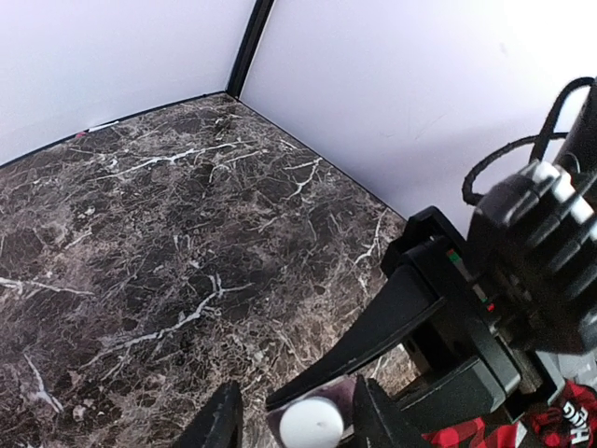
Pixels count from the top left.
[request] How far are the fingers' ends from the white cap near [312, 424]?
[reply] 0.011 meters.
